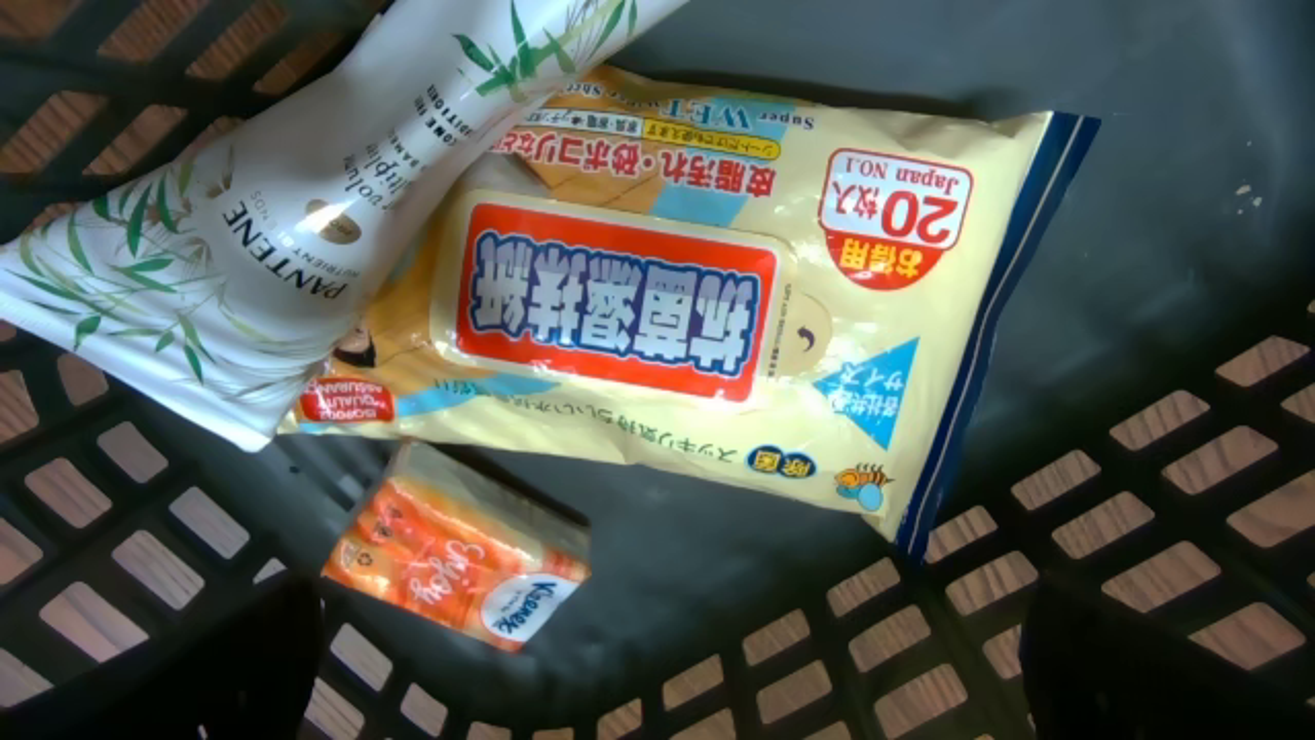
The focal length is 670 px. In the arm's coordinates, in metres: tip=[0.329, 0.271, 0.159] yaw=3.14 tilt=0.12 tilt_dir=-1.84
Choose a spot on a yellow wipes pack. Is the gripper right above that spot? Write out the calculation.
Yellow wipes pack: at (679, 309)
Going straight down, the gripper lands at: (646, 381)
Gap right in the picture: about 0.008 m
Gap up in the picture: about 0.021 m
Picture right, in the arm's axes = (cos(yaw), sin(yaw)) = (cos(3.14), sin(3.14)) = (-1.000, 0.002)
Picture up, in the arm's axes = (-sin(yaw), cos(yaw)) = (-0.002, -1.000)
Move = gap right * picture right + gap up * picture up = 0.008 * (-1.000, 0.002) + 0.021 * (-0.002, -1.000) = (-0.008, -0.021) m
New position = tip + move = (0.329, 0.271) + (-0.008, -0.021) = (0.321, 0.250) m
Distance to move = sqrt((-0.008)^2 + (-0.021)^2) = 0.022 m
Lined up (within 0.02 m)? 0.022 >= 0.02, so no
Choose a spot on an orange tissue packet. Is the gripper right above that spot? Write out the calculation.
Orange tissue packet: at (457, 553)
Going straight down, the gripper lands at: (646, 381)
Gap right in the picture: about -0.061 m
Gap up in the picture: about -0.062 m
Picture right, in the arm's axes = (cos(yaw), sin(yaw)) = (cos(3.14), sin(3.14)) = (-1.000, 0.002)
Picture up, in the arm's axes = (-sin(yaw), cos(yaw)) = (-0.002, -1.000)
Move = gap right * picture right + gap up * picture up = -0.061 * (-1.000, 0.002) + (-0.062) * (-0.002, -1.000) = (0.061, 0.062) m
New position = tip + move = (0.329, 0.271) + (0.061, 0.062) = (0.390, 0.333) m
Distance to move = sqrt(0.061^2 + 0.062^2) = 0.087 m
Lined up (within 0.02 m)? 0.087 >= 0.02, so no
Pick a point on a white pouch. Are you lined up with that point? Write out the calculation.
White pouch: at (309, 186)
Going straight down, the gripper lands at: (646, 381)
Gap right in the picture: about -0.071 m
Gap up in the picture: about 0.054 m
Picture right, in the arm's axes = (cos(yaw), sin(yaw)) = (cos(3.14), sin(3.14)) = (-1.000, 0.002)
Picture up, in the arm's axes = (-sin(yaw), cos(yaw)) = (-0.002, -1.000)
Move = gap right * picture right + gap up * picture up = -0.071 * (-1.000, 0.002) + 0.054 * (-0.002, -1.000) = (0.071, -0.054) m
New position = tip + move = (0.329, 0.271) + (0.071, -0.054) = (0.400, 0.217) m
Distance to move = sqrt(0.071^2 + (-0.054)^2) = 0.089 m
Lined up (within 0.02 m)? 0.089 >= 0.02, so no
